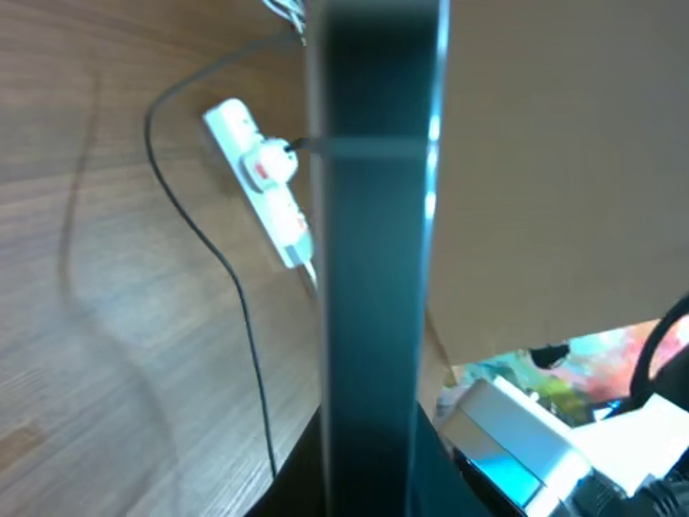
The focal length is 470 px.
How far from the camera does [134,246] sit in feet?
1.284

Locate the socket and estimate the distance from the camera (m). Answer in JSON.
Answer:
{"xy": [282, 214], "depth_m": 0.552}

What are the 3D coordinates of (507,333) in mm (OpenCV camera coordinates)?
(336, 155, 941)

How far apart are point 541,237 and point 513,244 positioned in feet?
0.177

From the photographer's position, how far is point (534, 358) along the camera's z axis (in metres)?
1.394

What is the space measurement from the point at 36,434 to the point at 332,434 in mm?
307

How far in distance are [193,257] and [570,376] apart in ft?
7.764

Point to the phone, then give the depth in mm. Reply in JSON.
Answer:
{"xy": [375, 246], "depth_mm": 50}

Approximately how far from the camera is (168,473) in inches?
14.10

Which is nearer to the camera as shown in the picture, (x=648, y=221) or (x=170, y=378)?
(x=170, y=378)

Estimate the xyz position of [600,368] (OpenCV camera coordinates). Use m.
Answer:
(1.293, 0.554, 2.268)

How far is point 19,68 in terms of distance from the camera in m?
0.348

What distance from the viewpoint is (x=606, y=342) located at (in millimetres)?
2214

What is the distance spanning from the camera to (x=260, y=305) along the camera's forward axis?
512 mm

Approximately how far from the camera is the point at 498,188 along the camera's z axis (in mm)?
857

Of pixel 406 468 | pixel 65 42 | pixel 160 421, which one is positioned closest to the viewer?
pixel 406 468

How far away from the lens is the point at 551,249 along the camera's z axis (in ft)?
2.834

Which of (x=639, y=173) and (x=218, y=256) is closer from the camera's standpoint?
(x=218, y=256)

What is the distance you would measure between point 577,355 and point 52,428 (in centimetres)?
243.3
